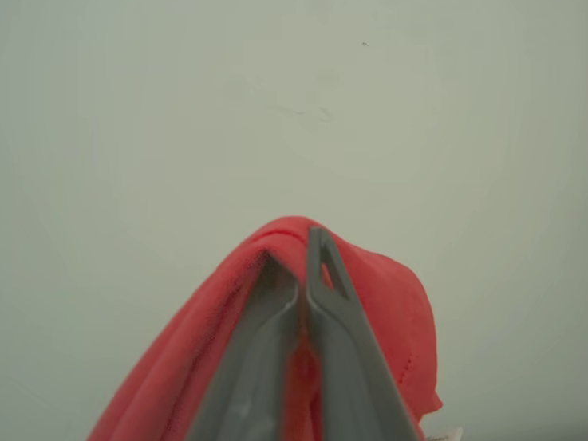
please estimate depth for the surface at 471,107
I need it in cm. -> About 51.0 cm
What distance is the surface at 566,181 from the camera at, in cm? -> About 55.2 cm
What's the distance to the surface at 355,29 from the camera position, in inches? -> About 18.1 in
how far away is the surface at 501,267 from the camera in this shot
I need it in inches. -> About 22.5 in
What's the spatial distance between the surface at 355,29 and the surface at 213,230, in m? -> About 0.301 m
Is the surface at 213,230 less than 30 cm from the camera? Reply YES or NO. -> NO
